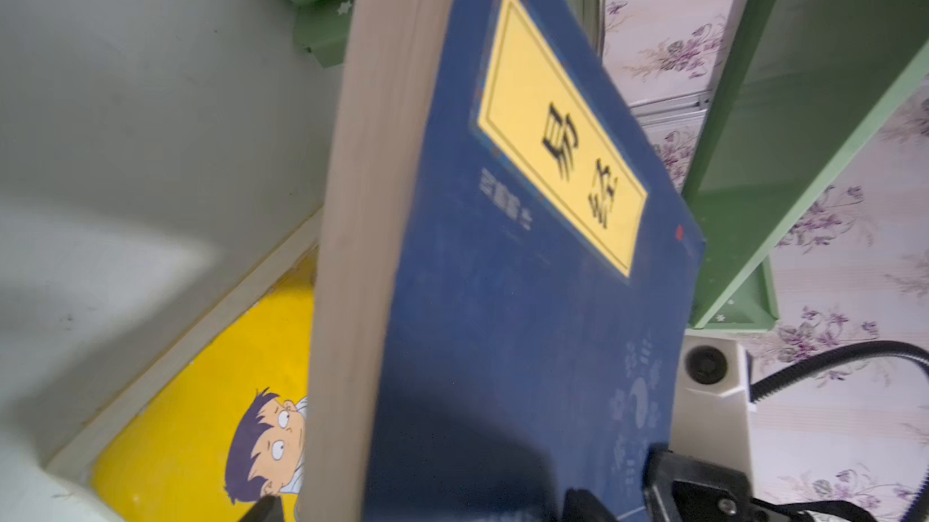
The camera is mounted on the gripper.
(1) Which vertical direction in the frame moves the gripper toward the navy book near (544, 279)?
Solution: up
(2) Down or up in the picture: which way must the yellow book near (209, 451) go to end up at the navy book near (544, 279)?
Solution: up
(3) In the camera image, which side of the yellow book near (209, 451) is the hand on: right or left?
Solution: right
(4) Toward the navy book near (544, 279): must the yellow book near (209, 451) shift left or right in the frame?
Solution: right
